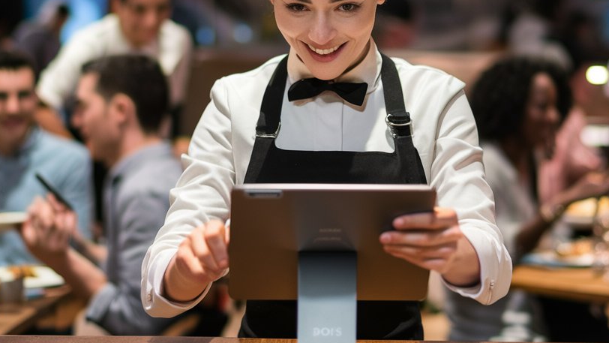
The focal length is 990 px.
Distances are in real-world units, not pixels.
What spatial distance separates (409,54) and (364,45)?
5404mm

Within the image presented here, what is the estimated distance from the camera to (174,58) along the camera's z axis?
487cm

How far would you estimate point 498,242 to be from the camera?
1621 mm

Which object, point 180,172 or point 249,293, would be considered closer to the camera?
point 249,293

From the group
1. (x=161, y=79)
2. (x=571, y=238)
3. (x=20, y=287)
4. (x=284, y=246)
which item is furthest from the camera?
(x=571, y=238)

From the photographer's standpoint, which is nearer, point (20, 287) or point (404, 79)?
point (404, 79)

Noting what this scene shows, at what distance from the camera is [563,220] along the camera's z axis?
4.23 metres

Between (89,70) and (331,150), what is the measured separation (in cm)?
183

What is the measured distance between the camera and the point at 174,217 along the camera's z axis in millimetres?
1709

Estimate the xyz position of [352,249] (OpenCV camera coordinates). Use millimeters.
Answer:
(71, 115, 1470)

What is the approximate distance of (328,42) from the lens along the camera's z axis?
1.66m

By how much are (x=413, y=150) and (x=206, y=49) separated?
18.4ft

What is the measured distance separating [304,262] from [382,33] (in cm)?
639

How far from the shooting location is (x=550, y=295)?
3154 millimetres

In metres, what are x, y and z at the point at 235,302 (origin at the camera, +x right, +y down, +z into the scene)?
(-0.32, 0.61, 4.65)

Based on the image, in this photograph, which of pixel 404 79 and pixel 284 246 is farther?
pixel 404 79

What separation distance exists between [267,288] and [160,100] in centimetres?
190

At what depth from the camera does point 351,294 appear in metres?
1.48

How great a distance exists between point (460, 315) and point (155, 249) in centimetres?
168

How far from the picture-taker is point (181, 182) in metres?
1.78

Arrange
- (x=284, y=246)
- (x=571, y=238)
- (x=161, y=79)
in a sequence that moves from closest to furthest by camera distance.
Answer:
(x=284, y=246) → (x=161, y=79) → (x=571, y=238)

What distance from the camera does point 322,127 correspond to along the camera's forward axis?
181cm

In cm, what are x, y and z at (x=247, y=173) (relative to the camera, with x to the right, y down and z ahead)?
(-10, 0, 175)
